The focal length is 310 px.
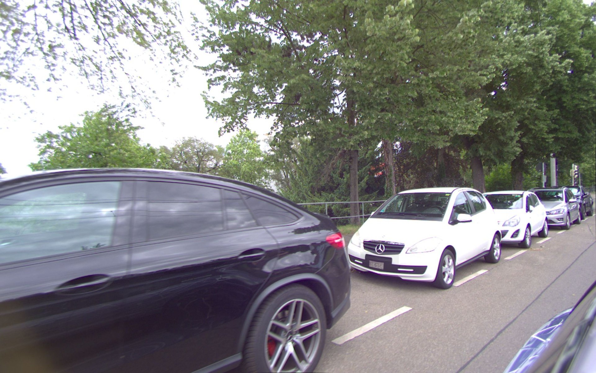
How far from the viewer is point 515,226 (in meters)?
7.87

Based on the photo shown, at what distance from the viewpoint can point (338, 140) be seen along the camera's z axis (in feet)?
26.3

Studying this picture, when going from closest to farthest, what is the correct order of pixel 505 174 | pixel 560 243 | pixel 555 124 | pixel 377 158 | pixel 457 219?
pixel 457 219
pixel 560 243
pixel 555 124
pixel 377 158
pixel 505 174

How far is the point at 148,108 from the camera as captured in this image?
9599mm

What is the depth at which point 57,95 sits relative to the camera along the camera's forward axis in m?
8.93

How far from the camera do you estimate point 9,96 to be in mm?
8611

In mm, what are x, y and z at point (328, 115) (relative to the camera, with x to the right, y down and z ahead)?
(896, -1689, 8030)

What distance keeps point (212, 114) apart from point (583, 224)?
1536 cm

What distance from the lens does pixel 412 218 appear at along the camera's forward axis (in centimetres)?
536

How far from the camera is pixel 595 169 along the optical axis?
43.8 m

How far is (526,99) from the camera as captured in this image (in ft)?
55.6

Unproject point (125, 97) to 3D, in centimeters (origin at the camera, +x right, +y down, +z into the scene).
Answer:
(-333, -162, 607)

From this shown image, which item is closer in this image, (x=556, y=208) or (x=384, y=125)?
(x=384, y=125)

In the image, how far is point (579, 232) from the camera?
10.3 meters

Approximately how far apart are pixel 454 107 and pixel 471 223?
5692 millimetres

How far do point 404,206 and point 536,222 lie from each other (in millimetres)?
4376

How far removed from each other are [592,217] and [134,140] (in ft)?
158

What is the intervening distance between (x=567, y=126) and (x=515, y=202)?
14.3m

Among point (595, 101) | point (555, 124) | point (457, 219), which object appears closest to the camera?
point (457, 219)

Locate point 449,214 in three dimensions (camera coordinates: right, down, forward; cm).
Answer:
(264, 52, 523)

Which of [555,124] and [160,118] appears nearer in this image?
[160,118]

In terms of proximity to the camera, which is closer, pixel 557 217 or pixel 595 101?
pixel 557 217

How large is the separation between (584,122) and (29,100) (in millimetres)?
30145
